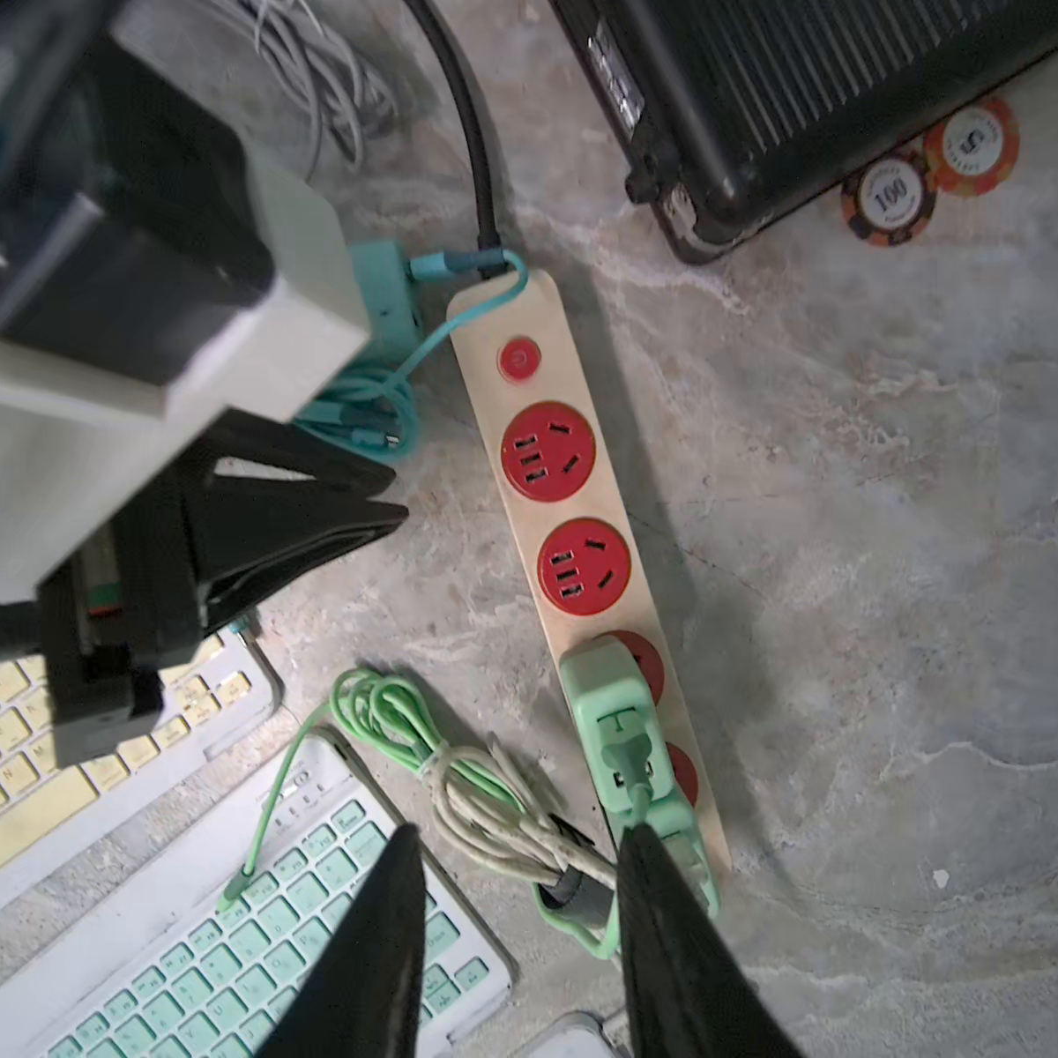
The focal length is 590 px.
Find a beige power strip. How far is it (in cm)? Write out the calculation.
Location: (519, 358)
Edge pixels: (536, 603), (643, 569)
Span in the image = √((643 - 536)² + (603 - 569)²) = 112 px
Physical span ≈ 4.5 cm
Distance = focal length · physical span / span in the image = 590 · 4.5 / 112 = 23.7 cm
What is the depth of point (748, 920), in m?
0.28
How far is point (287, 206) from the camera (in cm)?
9.4
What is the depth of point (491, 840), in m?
0.23
